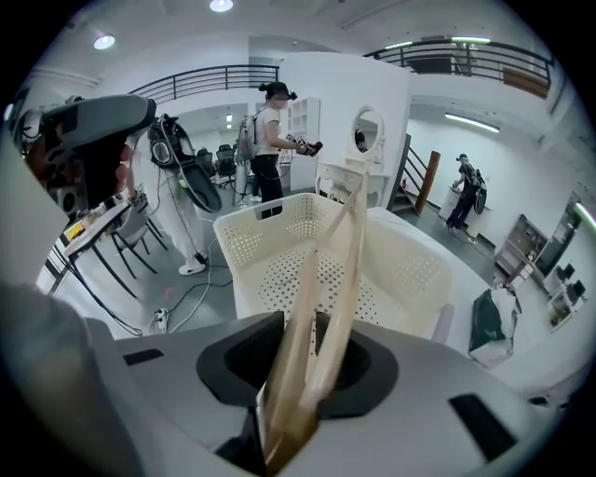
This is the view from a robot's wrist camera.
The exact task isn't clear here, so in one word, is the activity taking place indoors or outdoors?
Indoors

How far is the person seen at (270,150) from where the picture was taken?
112 cm.

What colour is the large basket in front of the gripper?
White or cream

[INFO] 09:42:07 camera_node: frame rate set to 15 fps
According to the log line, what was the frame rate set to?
The frame rate was set to 15 fps.

Need depth of the spot at pixel (352,154) from the camera.
178 cm.

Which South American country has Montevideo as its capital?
Uruguay

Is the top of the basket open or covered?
The top of the basket is open.

closer to camera: the white dresser seen at (358,169) or the spot at pixel (387,323)?
The spot at pixel (387,323).

